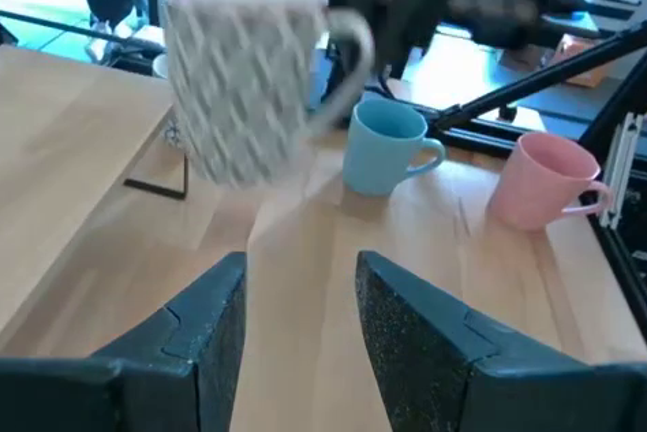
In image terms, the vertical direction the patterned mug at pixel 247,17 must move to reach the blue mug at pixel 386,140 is down.
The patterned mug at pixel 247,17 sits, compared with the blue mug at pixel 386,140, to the left in the photo.
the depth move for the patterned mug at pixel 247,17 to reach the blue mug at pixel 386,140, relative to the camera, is farther
